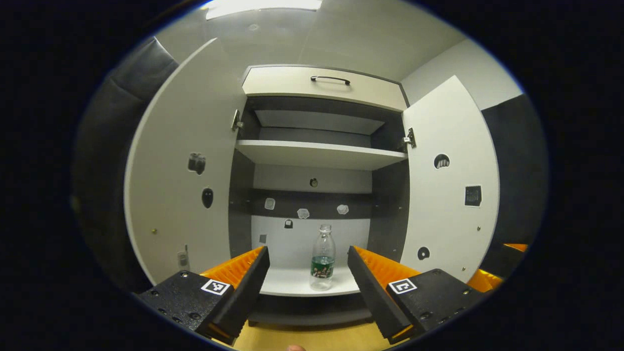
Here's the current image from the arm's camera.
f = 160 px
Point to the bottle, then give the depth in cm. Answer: column 323, row 257, 35 centimeters
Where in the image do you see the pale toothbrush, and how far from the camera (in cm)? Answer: not in view
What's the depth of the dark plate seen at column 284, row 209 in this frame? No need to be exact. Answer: not in this picture
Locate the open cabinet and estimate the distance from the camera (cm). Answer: column 319, row 81, 38 centimeters
